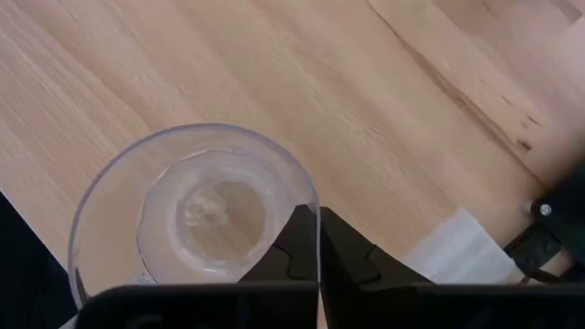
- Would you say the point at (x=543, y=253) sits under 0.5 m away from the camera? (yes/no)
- yes
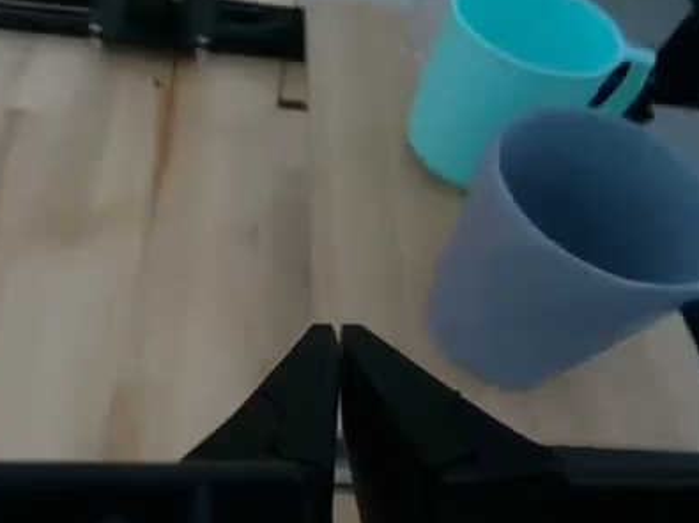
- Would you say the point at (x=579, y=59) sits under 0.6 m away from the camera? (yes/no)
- yes
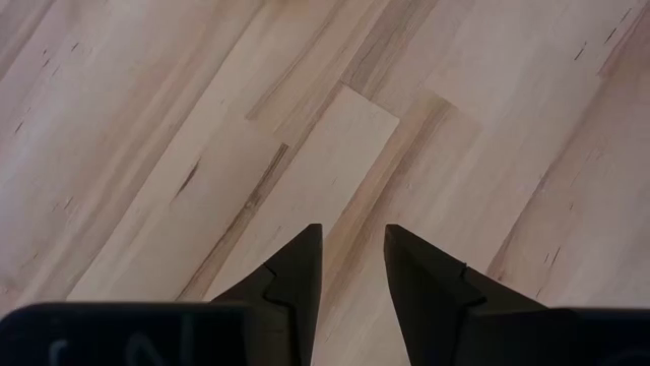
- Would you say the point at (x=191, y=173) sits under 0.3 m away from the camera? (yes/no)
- yes
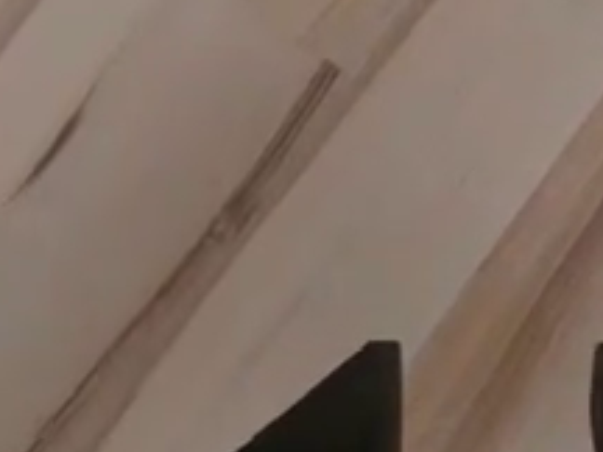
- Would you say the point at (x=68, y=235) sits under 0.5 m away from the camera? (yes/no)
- yes
